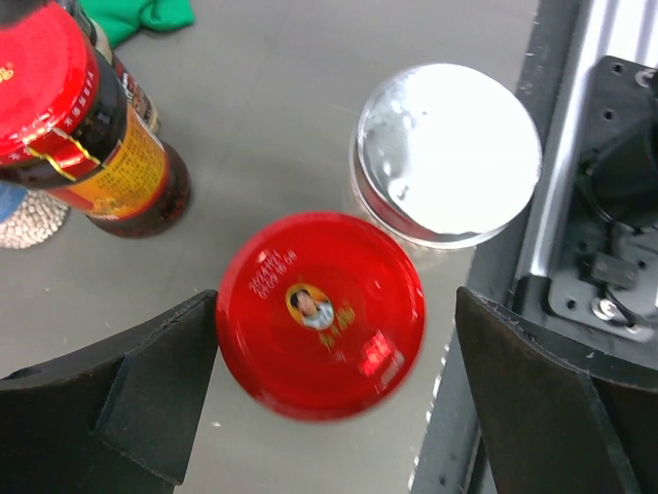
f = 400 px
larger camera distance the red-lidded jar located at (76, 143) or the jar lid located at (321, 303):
The red-lidded jar
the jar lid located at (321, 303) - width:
63 mm
